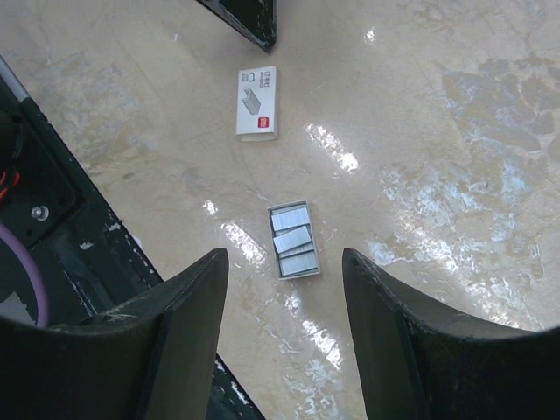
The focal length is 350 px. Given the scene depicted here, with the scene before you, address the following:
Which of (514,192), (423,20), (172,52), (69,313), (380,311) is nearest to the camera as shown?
(380,311)

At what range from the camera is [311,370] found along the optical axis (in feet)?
0.796

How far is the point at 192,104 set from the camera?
0.964 ft

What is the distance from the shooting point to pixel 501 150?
0.772 ft

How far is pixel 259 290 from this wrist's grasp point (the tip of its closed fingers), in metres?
0.117

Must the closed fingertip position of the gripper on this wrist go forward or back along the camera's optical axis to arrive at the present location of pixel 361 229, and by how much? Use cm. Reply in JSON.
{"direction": "forward", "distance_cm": 9.9}

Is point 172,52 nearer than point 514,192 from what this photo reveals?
No

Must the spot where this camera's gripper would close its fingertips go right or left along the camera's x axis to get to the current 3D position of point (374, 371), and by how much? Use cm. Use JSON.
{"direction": "right", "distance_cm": 2.6}

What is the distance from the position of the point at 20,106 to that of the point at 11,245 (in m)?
0.141

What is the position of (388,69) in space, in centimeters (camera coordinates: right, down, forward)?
(7.7, -11.1, 26.1)

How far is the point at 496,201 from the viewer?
232 millimetres

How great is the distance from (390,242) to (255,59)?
18.6 cm

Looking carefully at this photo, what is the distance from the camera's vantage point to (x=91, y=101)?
12.50 inches

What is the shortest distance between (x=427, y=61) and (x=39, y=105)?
354 millimetres

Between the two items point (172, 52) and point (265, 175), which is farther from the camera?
point (172, 52)

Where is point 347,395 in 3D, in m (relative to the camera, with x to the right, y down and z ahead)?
(0.042, 0.124, 0.235)

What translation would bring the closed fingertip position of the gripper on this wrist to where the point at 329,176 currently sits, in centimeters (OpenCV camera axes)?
(3.3, -4.7, 11.0)

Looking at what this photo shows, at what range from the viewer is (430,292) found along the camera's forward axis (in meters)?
0.233

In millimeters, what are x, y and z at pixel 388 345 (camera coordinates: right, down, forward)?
(24, 31, 83)

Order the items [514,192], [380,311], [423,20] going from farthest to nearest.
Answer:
[423,20]
[514,192]
[380,311]

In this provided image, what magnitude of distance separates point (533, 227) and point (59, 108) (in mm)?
407

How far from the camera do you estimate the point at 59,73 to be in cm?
33.1

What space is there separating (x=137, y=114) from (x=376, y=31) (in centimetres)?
21.3

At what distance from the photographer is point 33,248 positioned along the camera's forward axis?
0.300 metres

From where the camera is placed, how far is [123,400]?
0.201ft

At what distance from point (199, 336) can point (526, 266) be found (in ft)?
0.715

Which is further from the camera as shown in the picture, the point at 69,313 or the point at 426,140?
the point at 69,313
